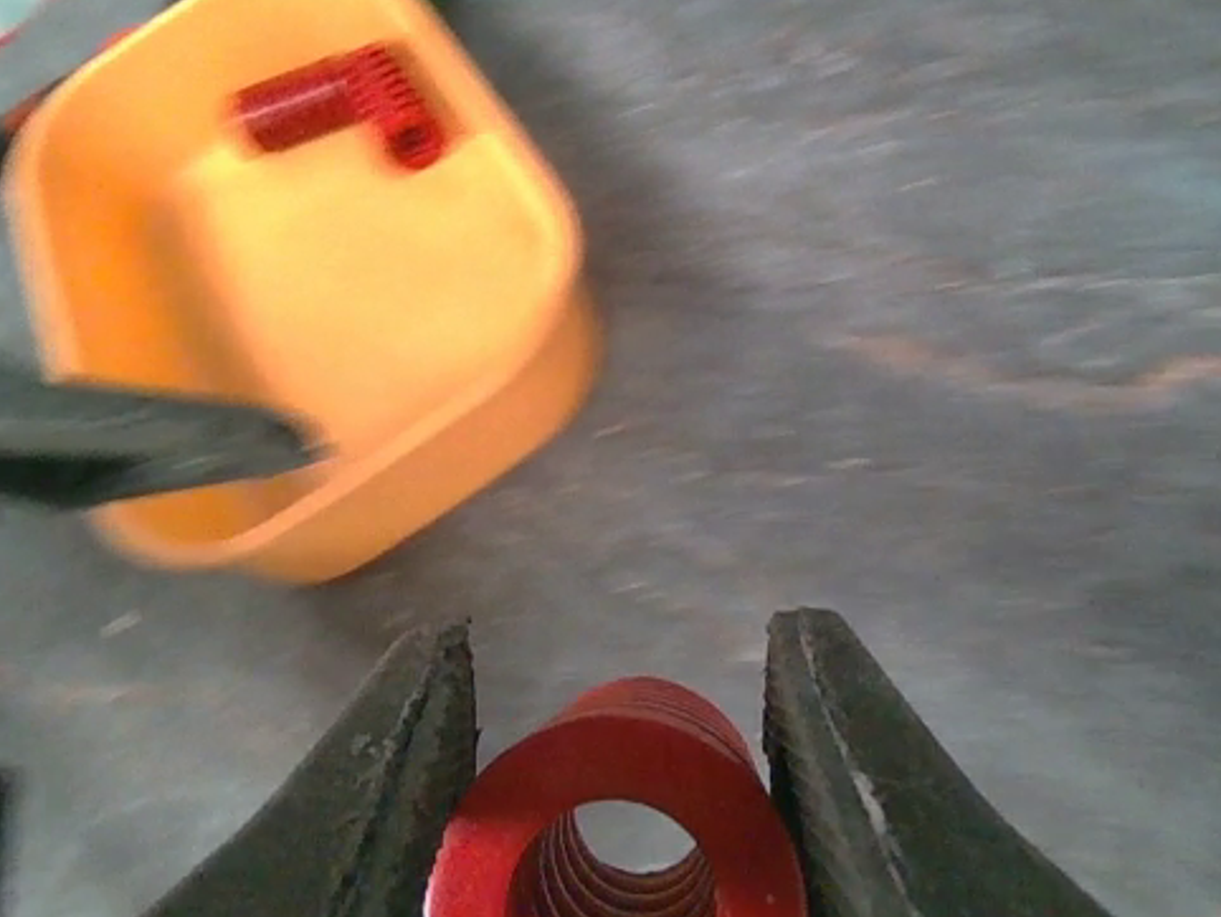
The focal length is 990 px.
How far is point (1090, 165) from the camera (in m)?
0.314
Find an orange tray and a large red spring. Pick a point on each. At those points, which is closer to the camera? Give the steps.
Orange tray: pixel (353, 292), depth: about 37.6 cm
Large red spring: pixel (515, 880), depth: about 8.7 cm
Depths: 8.7 < 37.6
Answer: large red spring
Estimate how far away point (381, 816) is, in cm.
6.2
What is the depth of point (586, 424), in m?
0.324
